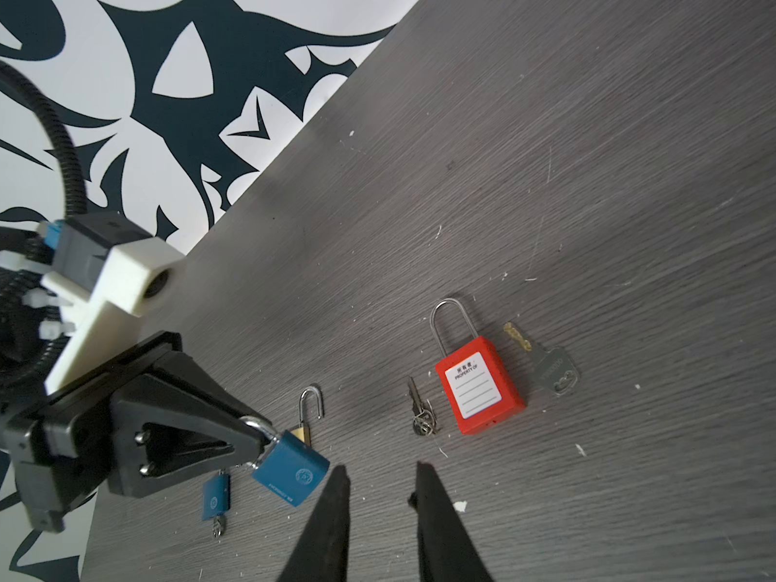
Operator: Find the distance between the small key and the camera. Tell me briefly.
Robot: Roughly 9.5 inches.
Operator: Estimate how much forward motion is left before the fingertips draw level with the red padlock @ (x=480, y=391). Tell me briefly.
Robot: Roughly 3.6 inches ahead of the tips.
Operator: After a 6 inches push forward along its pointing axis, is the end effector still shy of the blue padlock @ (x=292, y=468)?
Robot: no
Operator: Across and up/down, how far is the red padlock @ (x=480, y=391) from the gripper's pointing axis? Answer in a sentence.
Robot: Shift 2.4 inches right and 2.0 inches down.
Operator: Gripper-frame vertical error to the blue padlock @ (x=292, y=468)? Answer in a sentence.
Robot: It's 3.5 inches down in the gripper's frame.
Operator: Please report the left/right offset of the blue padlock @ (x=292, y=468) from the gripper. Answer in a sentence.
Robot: It comes to 2.1 inches left.
